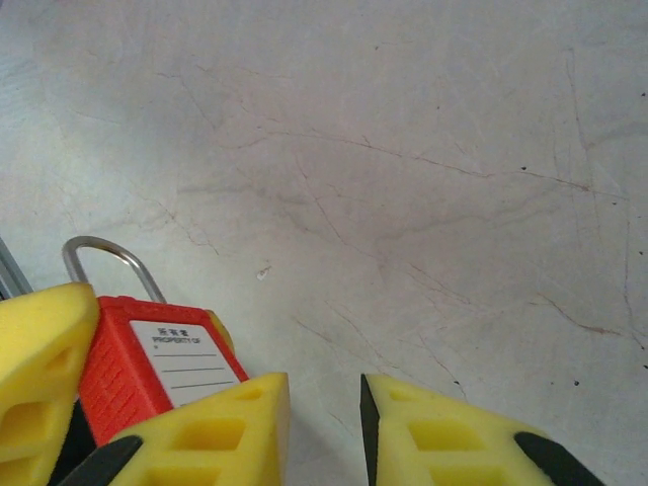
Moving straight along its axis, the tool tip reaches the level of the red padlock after 0.8 cm.
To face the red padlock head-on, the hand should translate 4.1 cm left and 0.5 cm up.
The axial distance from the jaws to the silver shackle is 17.7 cm.
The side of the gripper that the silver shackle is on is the left.
